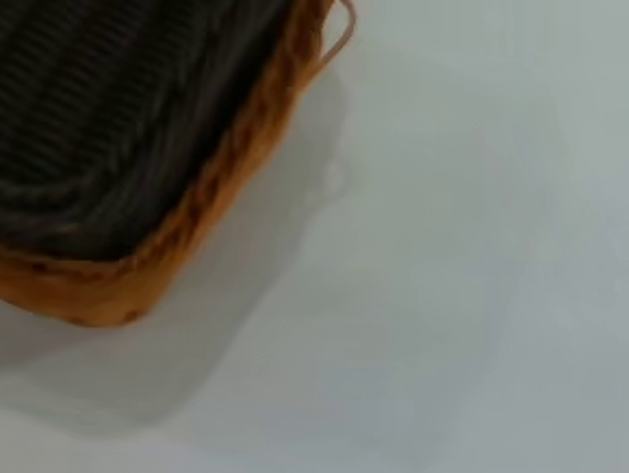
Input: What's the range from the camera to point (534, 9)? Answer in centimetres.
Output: The depth is 62.4 centimetres.
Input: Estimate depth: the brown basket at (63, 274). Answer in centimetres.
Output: 44.1 centimetres or so.
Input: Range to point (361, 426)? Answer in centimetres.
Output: 51.3 centimetres, roughly.
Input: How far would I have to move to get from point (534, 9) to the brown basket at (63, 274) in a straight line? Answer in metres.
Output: Around 0.288 metres.
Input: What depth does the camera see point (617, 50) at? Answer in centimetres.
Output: It's roughly 61.2 centimetres from the lens.
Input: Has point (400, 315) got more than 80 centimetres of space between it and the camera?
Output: No
